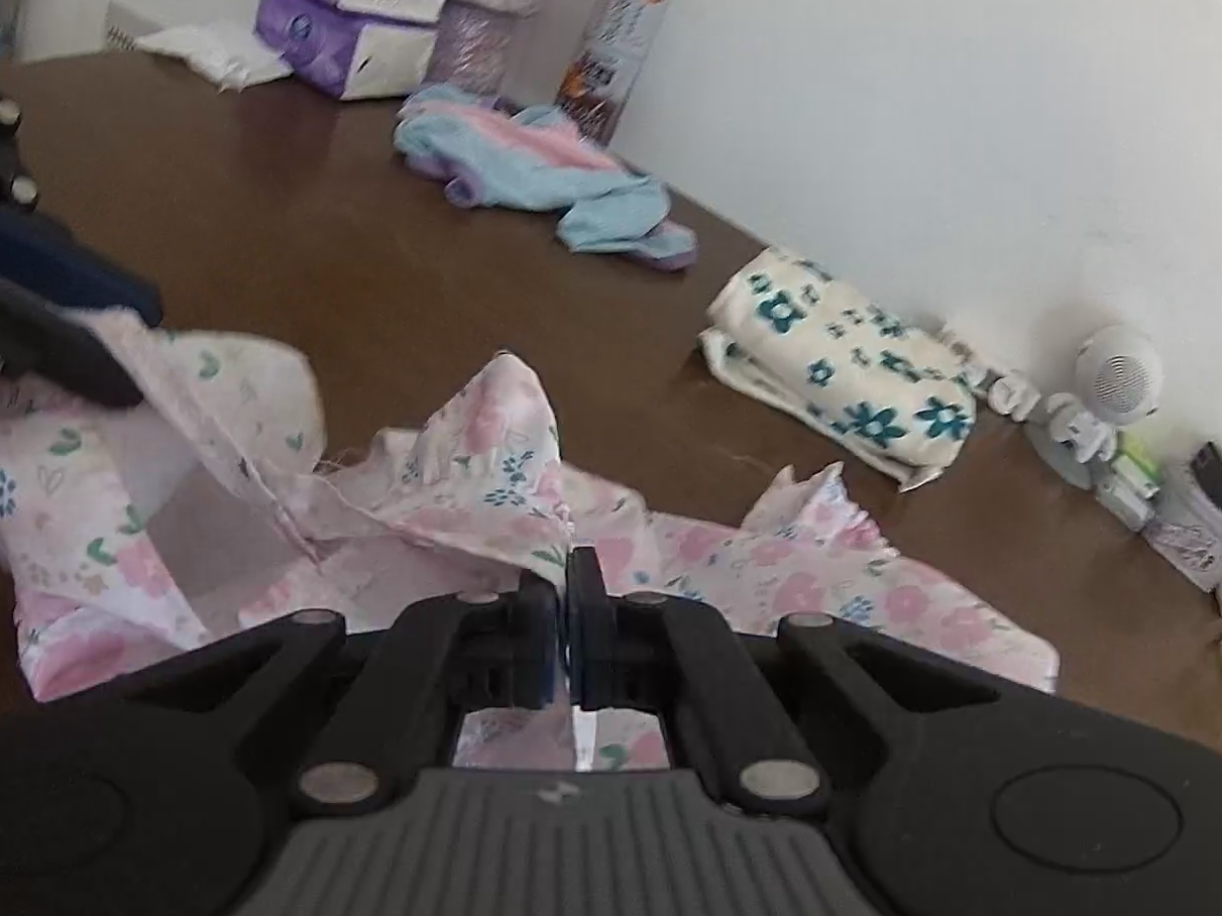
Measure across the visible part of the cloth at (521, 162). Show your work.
Actual span ~ 20.7 cm
Edges: (401, 115), (667, 219)
Apparent span = sqrt((667 - 401)**2 + (219 - 115)**2) = 286 px
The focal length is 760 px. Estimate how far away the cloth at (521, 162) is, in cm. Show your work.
Depth = focal length * actual span / apparent span = 760 * 20.7 / 286 = 55.0 cm
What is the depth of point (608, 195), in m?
0.53
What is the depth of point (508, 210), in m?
0.50
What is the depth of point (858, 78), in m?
0.58
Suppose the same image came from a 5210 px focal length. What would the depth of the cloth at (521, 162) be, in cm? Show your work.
Depth = focal length * actual span / apparent span = 5210 * 20.7 / 286 = 377.1 cm
